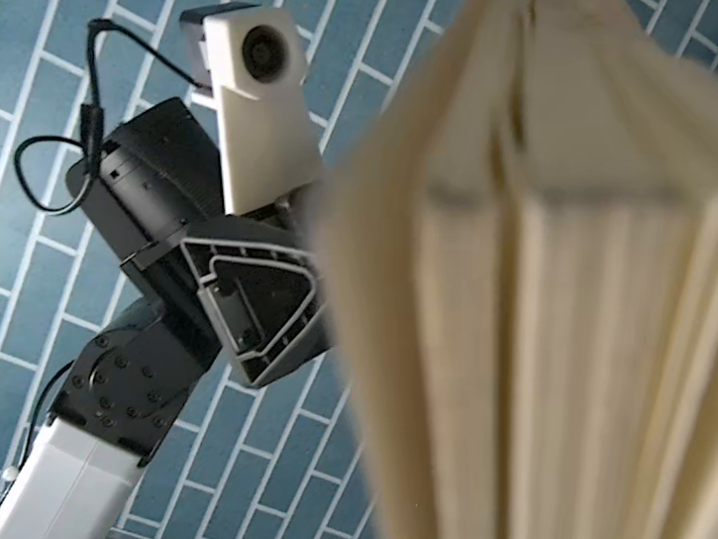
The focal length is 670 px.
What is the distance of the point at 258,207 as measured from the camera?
313 millimetres

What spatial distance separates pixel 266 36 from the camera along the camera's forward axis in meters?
0.297

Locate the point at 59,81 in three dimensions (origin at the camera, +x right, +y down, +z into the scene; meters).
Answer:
(-0.252, -0.154, 0.690)

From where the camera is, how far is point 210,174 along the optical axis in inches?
13.99

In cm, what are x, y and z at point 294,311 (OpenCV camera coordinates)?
(-2.0, 1.6, 26.5)

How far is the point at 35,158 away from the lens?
71.0 cm

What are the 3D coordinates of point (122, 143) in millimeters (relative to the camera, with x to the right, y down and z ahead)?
(-102, -53, 348)

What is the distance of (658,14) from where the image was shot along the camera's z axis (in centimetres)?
64.0

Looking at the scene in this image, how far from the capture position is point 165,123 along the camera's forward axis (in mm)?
358

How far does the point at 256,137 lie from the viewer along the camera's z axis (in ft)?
1.001

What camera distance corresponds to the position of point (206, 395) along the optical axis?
76.4cm

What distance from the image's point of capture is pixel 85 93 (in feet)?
2.268
